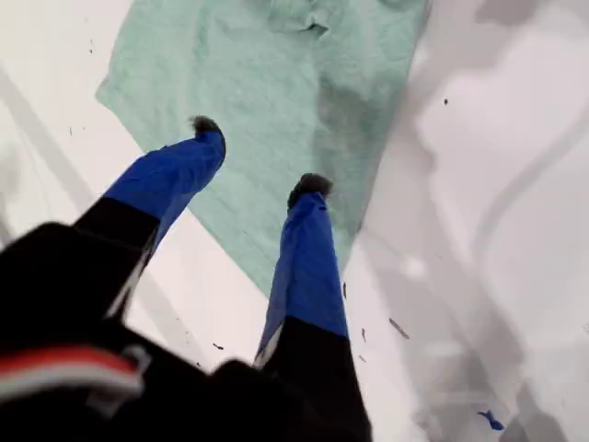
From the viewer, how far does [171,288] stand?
1.267ft

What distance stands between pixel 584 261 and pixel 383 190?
0.107 metres

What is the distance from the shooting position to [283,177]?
0.992ft

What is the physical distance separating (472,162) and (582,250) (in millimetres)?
69

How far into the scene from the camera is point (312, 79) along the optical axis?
0.898 feet

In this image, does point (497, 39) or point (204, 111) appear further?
point (204, 111)

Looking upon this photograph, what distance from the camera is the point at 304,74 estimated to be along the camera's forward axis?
276 millimetres

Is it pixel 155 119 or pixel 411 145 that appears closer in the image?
pixel 411 145

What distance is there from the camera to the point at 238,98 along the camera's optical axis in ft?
1.005

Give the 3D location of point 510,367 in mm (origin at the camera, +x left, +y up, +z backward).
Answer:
(-122, -81, -254)

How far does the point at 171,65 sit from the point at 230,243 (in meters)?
0.138

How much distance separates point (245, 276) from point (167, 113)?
14.0 cm

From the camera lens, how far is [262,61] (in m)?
0.289

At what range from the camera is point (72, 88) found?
412 mm

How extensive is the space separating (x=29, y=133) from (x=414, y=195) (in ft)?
1.323

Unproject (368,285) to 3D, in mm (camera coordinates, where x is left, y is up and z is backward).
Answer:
(-48, -40, -281)

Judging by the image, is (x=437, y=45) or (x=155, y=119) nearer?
(x=437, y=45)

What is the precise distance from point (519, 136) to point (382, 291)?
115 millimetres

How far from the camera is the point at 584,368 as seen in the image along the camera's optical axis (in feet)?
0.781

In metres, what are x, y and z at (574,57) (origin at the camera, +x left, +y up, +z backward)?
(-0.134, 0.078, -0.215)

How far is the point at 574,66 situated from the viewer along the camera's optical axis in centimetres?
21.5
